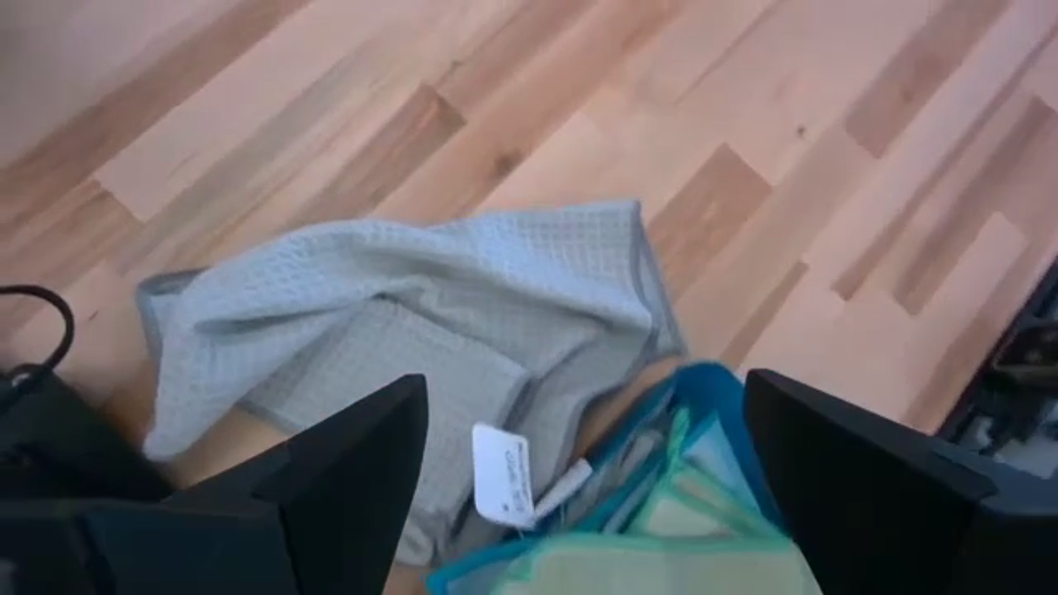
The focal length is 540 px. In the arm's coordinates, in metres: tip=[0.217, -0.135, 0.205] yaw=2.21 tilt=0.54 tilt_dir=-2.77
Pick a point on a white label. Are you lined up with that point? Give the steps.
White label: at (501, 447)
Where the gripper would land: (501, 394)
Offset right in the image ≈ 0.000 m
Offset up in the image ≈ -0.026 m
Image right, in the arm's axes = (cos(yaw), sin(yaw)) = (cos(2.21), sin(2.21)) = (-0.597, 0.803)
Image up, in the arm's axes = (-sin(yaw), cos(yaw)) = (-0.803, -0.597)
Move = offset right · image right + offset up · image up = 0.000 · (-0.597, 0.803) + (-0.026) · (-0.803, -0.597) = (0.021, 0.016) m
Goal = tip + move = (0.217, -0.135) + (0.021, 0.016) = (0.238, -0.119) m
Distance to move = √(0.021² + 0.016²) = 0.026 m
Lined up (within 0.02 m)? 0.026 ≥ 0.02, so no
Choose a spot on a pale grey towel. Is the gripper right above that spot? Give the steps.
Pale grey towel: at (505, 303)
Where the gripper would land: (501, 394)
Offset right in the image ≈ 0.004 m
Offset up in the image ≈ 0.053 m
Image right, in the arm's axes = (cos(yaw), sin(yaw)) = (cos(2.21), sin(2.21)) = (-0.597, 0.803)
Image up, in the arm's axes = (-sin(yaw), cos(yaw)) = (-0.803, -0.597)
Move = offset right · image right + offset up · image up = 0.004 · (-0.597, 0.803) + 0.053 · (-0.803, -0.597) = (-0.045, -0.028) m
Goal = tip + move = (0.217, -0.135) + (-0.045, -0.028) = (0.172, -0.163) m
Distance to move = √((-0.045)² + (-0.028)²) = 0.053 m
Lined up (within 0.02 m)? 0.053 ≥ 0.02, so no
